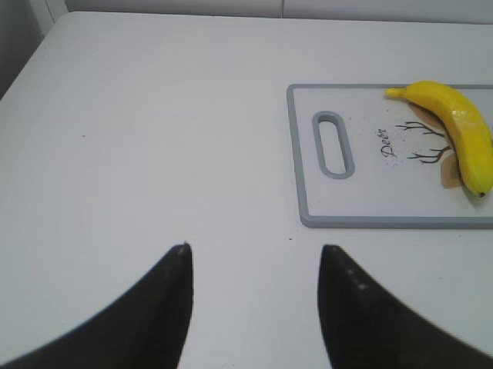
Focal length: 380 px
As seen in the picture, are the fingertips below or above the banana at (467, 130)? below
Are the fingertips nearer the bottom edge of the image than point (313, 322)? no
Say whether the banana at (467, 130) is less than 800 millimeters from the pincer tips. yes
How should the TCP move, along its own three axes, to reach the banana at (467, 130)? 242 millimeters to the right, 32 millimeters down, 318 millimeters forward
